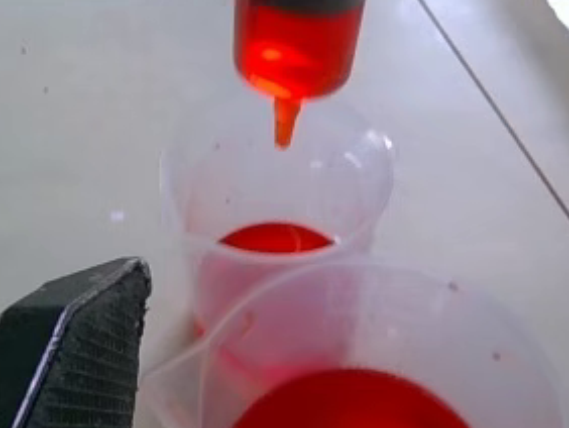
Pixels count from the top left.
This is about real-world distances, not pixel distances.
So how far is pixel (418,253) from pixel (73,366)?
Straight line: 287 millimeters.
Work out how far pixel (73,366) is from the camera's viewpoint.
Somewhere near 74 millimeters.
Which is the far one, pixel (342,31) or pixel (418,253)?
Pixel (418,253) lies farther out.
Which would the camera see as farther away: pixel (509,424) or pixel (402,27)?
Pixel (402,27), it's more distant.
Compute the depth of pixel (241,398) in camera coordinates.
Somewhere near 231 millimeters.
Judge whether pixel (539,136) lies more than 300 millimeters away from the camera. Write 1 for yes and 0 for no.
1
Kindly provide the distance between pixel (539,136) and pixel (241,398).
roughly 234 millimeters
